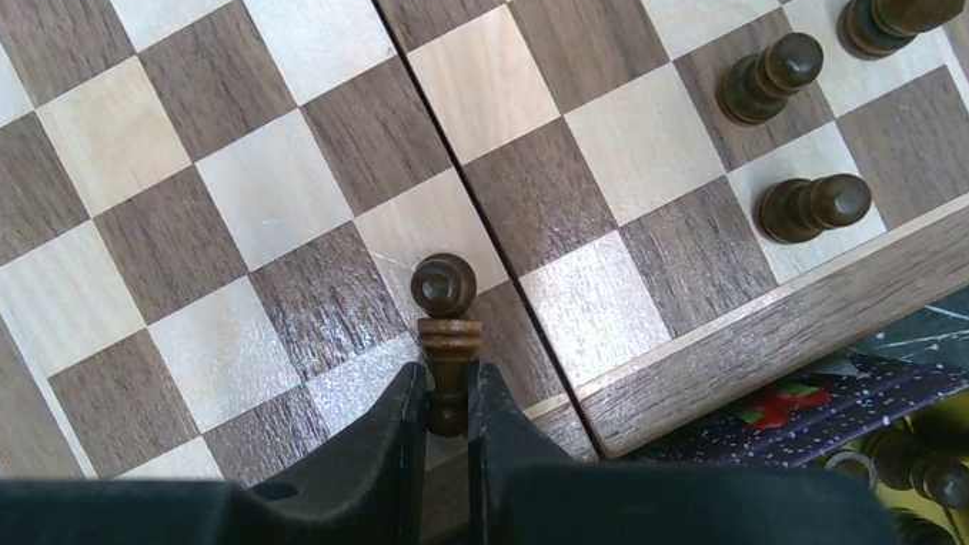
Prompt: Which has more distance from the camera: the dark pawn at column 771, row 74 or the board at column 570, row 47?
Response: It would be the board.

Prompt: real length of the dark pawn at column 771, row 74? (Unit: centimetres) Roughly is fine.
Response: I'd say 3 cm.

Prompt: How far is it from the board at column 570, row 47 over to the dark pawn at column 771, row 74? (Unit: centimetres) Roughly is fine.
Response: approx 5 cm

